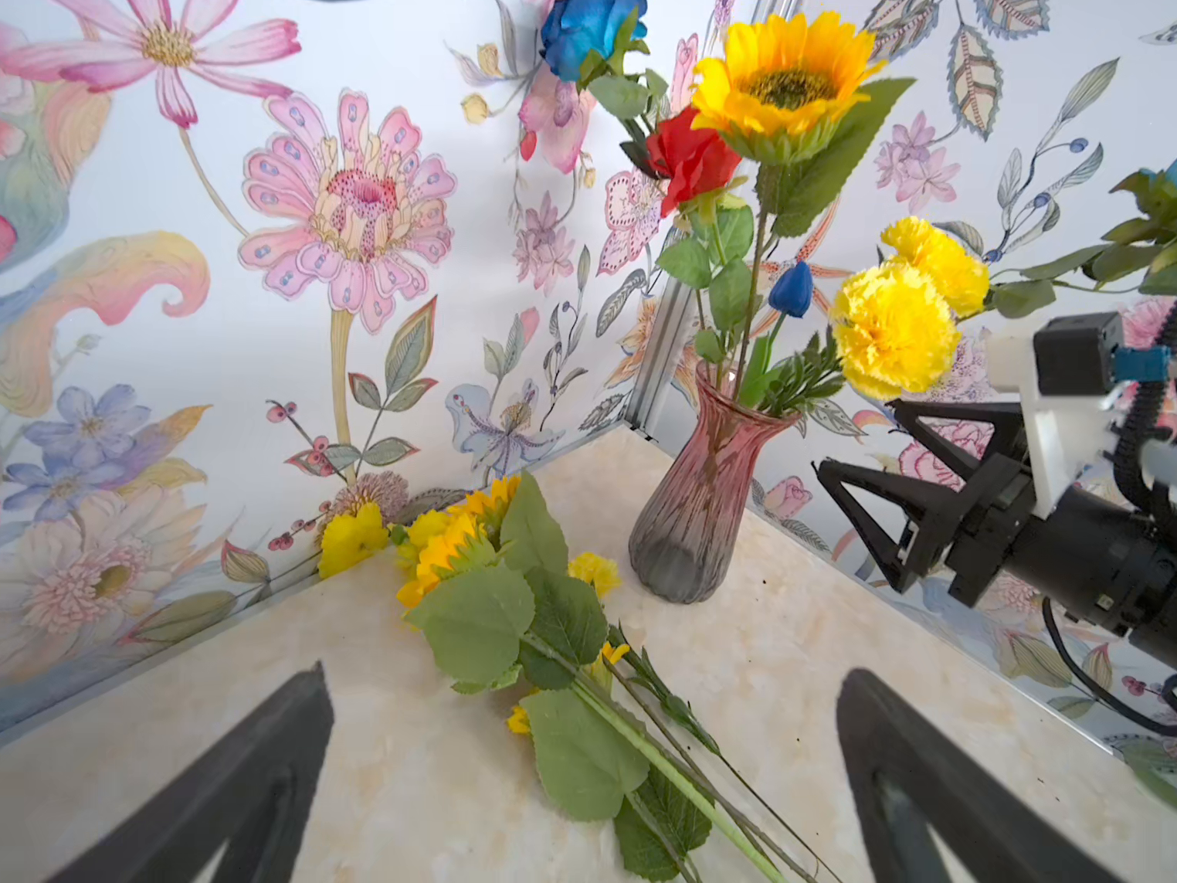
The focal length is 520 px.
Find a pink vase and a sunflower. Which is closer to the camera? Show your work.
Pink vase: at (682, 540), depth ≈ 50.0 cm
Sunflower: at (775, 96), depth ≈ 25.9 cm
Compare the depths: 25.9 < 50.0
Closer: sunflower
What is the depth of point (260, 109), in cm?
27.9
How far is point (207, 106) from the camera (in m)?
0.262
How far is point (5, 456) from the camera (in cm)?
26.4
